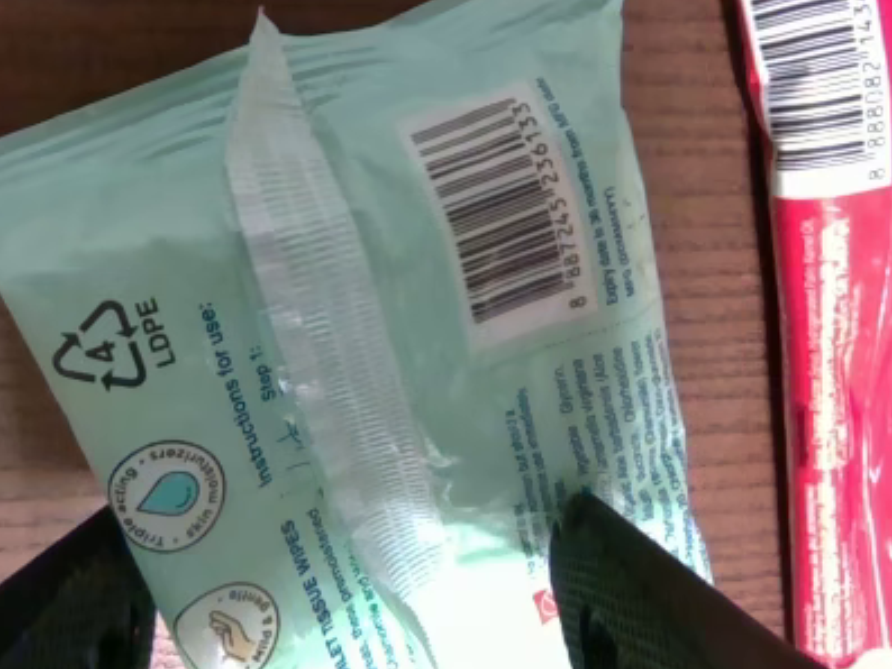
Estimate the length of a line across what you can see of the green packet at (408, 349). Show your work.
True span ~ 7.2 cm
Edges: (79, 439), (658, 282)
Span in the image = sqrt((658 - 79)**2 + (439 - 282)**2) = 600 px
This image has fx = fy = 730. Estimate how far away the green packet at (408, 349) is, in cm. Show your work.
Depth = focal length * true span / span in the image = 730 * 7.2 / 600 = 8.8 cm
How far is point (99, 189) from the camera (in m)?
0.084
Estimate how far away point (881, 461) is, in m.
0.111
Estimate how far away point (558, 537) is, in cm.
9.1
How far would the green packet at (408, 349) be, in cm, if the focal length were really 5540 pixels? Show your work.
Depth = focal length * true span / span in the image = 5540 * 7.2 / 600 = 66.5 cm
